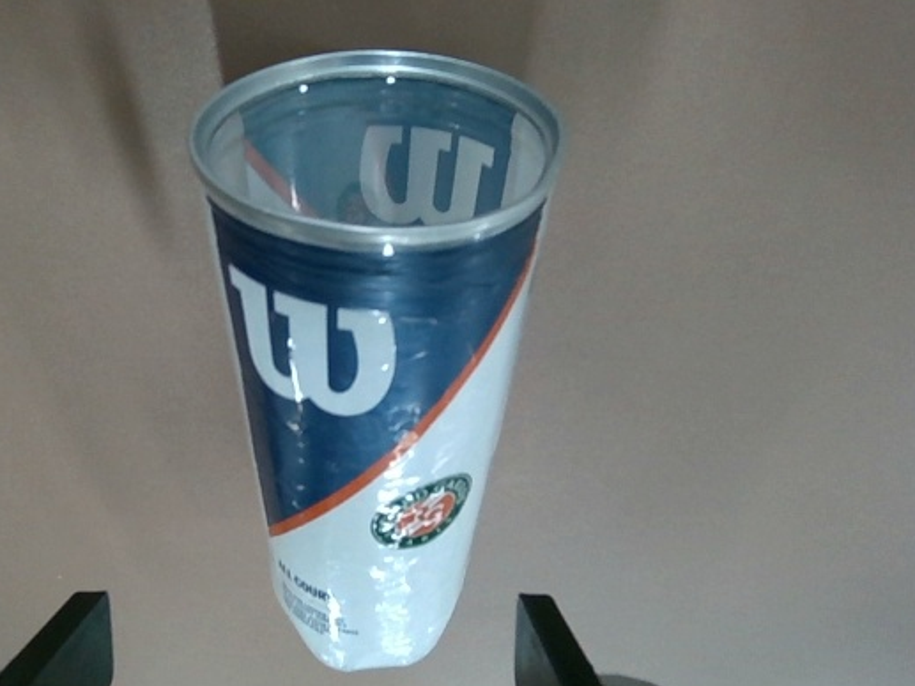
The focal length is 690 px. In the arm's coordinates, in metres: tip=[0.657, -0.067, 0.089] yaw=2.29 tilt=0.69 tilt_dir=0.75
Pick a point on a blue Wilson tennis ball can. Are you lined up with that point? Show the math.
Blue Wilson tennis ball can: pixel (377, 181)
Spot straight below the gripper: (315, 535)
Error right in the picture ≈ 0.020 m
Error up in the picture ≈ 0.077 m
Picture right, in the arm's axes = (cos(yaw), sin(yaw)) = (cos(2.29), sin(2.29)) = (-0.659, 0.752)
Picture up, in the arm's axes = (-sin(yaw), cos(yaw)) = (-0.752, -0.659)
Move = error right × picture right + error up × picture up = 0.020 × (-0.659, 0.752) + 0.077 × (-0.752, -0.659) = (-0.071, -0.036) m
New position = tip + move = (0.657, -0.067) + (-0.071, -0.036) = (0.586, -0.103) m
Distance to move = √((-0.071)² + (-0.036)²) = 0.080 m
Lined up (within 0.02 m)? 0.080 ≥ 0.02, so no
